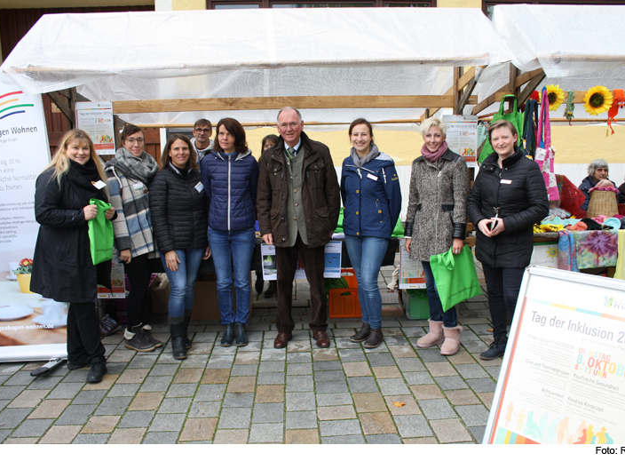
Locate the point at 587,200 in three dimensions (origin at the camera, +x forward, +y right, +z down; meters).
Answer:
(5.28, 3.47, -0.43)

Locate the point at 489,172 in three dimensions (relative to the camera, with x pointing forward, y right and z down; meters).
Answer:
(3.21, 1.35, -0.47)

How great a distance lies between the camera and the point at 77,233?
309cm

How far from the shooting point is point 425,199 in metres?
3.43

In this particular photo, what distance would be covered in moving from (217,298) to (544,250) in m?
3.27

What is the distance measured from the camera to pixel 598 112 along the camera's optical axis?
13.1ft

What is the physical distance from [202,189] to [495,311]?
2.61 meters

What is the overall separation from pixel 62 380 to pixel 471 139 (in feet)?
13.5

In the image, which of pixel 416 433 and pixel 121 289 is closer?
pixel 416 433

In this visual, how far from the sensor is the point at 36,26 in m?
3.77

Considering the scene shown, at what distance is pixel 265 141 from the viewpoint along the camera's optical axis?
4.68 meters

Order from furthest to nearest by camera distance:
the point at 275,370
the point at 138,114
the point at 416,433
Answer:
the point at 138,114 → the point at 275,370 → the point at 416,433

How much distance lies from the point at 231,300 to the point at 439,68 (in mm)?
3295

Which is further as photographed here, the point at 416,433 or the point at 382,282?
the point at 382,282

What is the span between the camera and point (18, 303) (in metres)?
3.53

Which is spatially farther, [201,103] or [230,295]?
[201,103]

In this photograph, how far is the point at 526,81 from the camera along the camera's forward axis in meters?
3.79

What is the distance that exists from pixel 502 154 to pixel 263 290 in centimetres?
341

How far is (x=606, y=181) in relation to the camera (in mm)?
4815

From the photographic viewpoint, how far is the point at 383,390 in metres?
2.94

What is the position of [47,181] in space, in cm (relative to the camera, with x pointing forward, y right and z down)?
(299, -186, -37)

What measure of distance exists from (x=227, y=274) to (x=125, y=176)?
1.16m

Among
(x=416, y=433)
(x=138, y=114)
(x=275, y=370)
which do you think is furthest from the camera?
(x=138, y=114)
